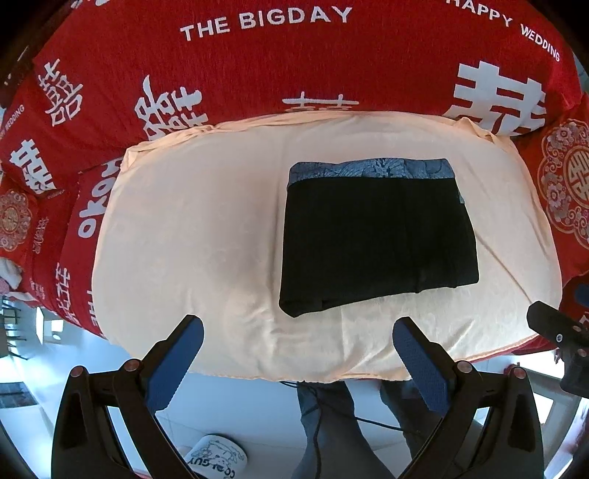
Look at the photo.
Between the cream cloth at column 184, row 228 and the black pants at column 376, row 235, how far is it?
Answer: Around 0.334 m
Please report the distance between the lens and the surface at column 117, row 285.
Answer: Around 0.376 m
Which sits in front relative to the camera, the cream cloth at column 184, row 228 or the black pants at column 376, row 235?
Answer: The black pants
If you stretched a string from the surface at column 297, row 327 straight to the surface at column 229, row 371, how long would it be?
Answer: Around 0.161 m
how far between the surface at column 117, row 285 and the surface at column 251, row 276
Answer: Around 0.317 m
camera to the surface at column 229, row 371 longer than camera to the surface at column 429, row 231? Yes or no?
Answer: Yes
